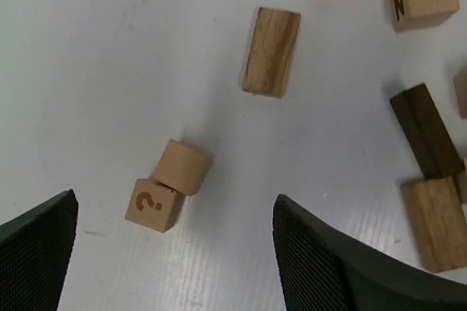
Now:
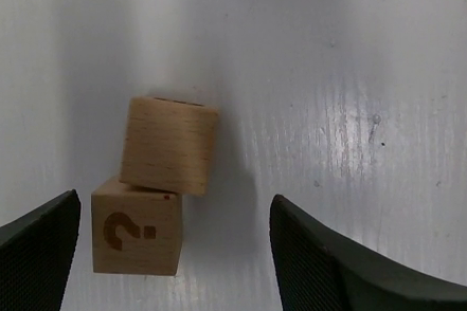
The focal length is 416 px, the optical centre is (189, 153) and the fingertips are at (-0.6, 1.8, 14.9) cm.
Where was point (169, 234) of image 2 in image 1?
[168, 210]
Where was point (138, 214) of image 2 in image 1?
[155, 195]
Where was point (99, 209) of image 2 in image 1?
[137, 187]
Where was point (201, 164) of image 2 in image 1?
[194, 181]
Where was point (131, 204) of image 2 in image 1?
[154, 190]
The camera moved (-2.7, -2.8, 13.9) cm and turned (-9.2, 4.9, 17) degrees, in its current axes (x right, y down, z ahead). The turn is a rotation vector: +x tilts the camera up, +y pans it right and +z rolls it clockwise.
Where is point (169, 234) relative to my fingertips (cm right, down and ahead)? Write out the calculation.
Match in image 1: (168, 210)
Lens distortion: small
Without the rotation = (168, 210) rotated by (9.2, -4.9, -17) degrees = (141, 153)
Disparity in y = 153 - 234 = -81 px
Pixels from centre = 153 - 153 = 0 px
Depth = (focal length * move down - pixels from centre * move ahead) / disparity = (416 * (-2.8) - 0 * 13.9) / (-81) = (-1164.8 - 0) / (-81) = -1164.8 / (-81) = 14.4 cm
Right of the camera = (x - centre x) * depth / focal length = (169 - 189) * 14.4 / 416 = -0.7 cm
Down from the camera = (y - centre y) * depth / focal length = (234 - 153) * 14.4 / 416 = 2.8 cm
Offset = (right, down, depth) - fingertips = (-0.7, 2.8, 14.4) - (-0.6, 1.8, 14.9) = (-0.1, 1.0, -0.5) cm
Between the fingers? yes
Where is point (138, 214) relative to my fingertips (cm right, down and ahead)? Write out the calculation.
Match in image 1: (155, 195)
Lens distortion: small
Without the rotation = (155, 195) rotated by (9.2, -4.9, -17) degrees = (124, 142)
Disparity in y = 142 - 214 = -72 px
Pixels from centre = 142 - 153 = -11 px
Depth = (focal length * move down - pixels from centre * move ahead) / disparity = (416 * (-2.8) - (-11) * 13.9) / (-72) = (-1164.8 - (-152.9)) / (-72) = -1011.9 / (-72) = 14.1 cm
Right of the camera = (x - centre x) * depth / focal length = (138 - 189) * 14.1 / 416 = -1.7 cm
Down from the camera = (y - centre y) * depth / focal length = (214 - 153) * 14.1 / 416 = 2.1 cm
Offset = (right, down, depth) - fingertips = (-1.7, 2.1, 14.1) - (-0.6, 1.8, 14.9) = (-1.1, 0.3, -0.8) cm
Between the fingers? yes
